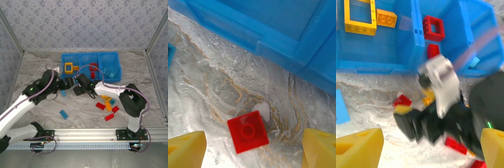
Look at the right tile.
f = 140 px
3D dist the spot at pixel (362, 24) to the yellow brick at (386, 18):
71 millimetres
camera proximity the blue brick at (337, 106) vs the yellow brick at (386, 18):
the blue brick
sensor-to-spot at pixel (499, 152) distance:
66 millimetres
